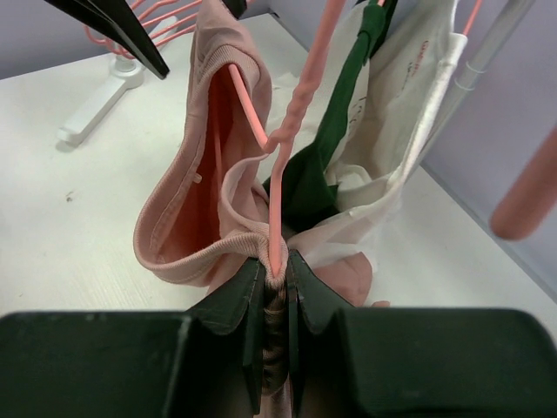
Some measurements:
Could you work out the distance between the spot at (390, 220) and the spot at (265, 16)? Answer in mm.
Looks like 586 mm.

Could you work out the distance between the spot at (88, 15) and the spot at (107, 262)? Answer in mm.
Looks like 359 mm.

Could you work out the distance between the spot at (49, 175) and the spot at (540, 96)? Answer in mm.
Looks like 726 mm.

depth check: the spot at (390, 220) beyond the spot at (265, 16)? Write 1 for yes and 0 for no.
0

